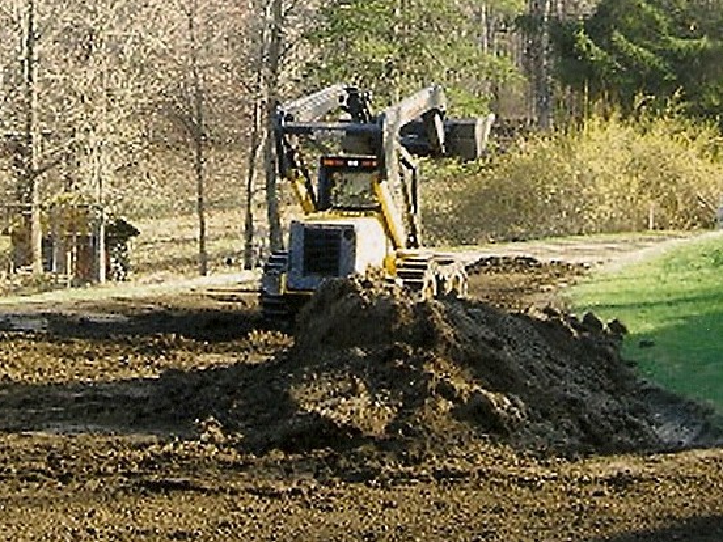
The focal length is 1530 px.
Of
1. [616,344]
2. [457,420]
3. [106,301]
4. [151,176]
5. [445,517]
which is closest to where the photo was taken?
[445,517]

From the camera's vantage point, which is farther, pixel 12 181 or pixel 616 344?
pixel 12 181

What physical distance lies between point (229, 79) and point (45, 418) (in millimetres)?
29619

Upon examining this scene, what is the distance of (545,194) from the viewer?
36.7 meters

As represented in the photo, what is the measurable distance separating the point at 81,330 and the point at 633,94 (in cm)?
2349

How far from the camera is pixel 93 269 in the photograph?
33.0 meters

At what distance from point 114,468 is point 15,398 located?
3488 millimetres

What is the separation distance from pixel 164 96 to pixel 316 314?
1108 inches

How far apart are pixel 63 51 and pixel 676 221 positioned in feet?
50.6

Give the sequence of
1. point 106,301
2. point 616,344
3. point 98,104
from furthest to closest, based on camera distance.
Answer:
point 98,104 > point 106,301 > point 616,344

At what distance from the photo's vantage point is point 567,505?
9.34 metres

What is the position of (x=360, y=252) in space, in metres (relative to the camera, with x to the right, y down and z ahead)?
(-0.01, -0.20, 16.44)

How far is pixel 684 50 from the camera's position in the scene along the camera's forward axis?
127 feet

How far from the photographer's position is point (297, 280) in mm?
16951

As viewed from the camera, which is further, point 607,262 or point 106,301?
point 607,262

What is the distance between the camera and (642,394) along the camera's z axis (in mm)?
14064

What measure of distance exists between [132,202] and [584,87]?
12.3m

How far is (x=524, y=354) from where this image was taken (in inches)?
528

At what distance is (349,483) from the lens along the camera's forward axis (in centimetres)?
1013

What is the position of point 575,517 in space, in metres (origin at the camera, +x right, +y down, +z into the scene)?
(1.24, 1.43, 9.01)

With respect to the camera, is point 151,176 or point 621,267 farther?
point 151,176

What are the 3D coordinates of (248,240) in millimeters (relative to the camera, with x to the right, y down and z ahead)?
(-2615, -711, 35341)

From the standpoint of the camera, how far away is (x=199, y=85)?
38.6 meters
